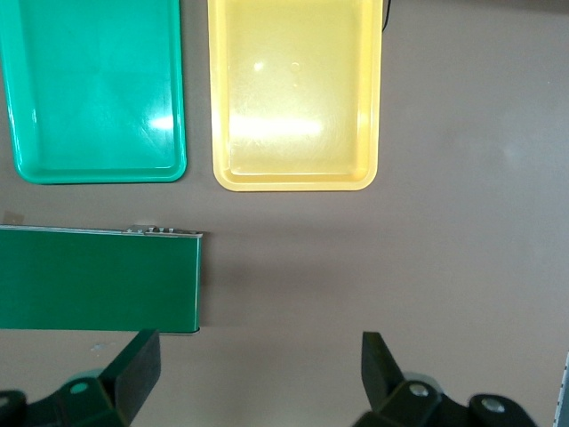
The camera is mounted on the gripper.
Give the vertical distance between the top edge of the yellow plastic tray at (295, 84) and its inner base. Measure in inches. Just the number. 0.9
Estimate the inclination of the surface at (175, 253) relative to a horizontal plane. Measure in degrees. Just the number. 2
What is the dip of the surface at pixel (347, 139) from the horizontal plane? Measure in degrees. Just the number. 1
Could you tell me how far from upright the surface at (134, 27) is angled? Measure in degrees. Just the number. 90
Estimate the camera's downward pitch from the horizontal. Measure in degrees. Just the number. 80
